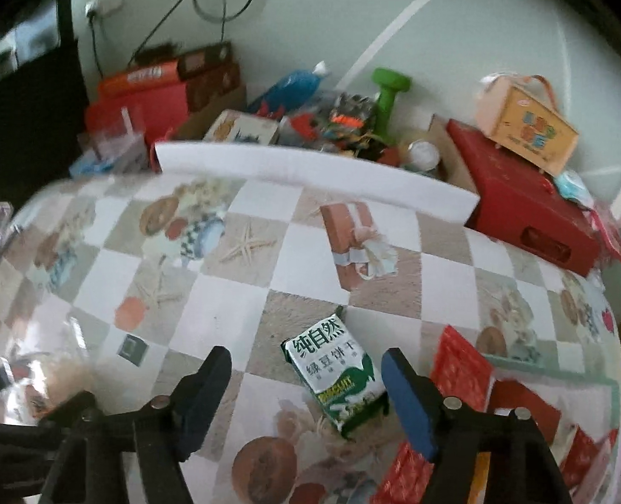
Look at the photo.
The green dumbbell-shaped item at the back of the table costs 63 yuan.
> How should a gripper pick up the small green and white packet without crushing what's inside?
Grip it gently by the sides
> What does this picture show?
A black gripper reaches over a table with a checked, seashell-patterned cloth, with a small packet between its jaws and boxes and assorted items around the edges.
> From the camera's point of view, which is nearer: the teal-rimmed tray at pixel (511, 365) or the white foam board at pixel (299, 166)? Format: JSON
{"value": "teal-rimmed tray"}
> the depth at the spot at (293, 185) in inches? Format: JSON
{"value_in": 10.8}
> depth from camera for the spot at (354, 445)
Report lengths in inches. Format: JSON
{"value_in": 5.1}
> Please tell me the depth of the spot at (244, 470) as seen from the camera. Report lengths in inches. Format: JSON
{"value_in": 4.5}
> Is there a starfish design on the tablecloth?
Yes, there is a starfish printed on the tablecloth.
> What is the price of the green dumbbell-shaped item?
It costs 63 yuan.
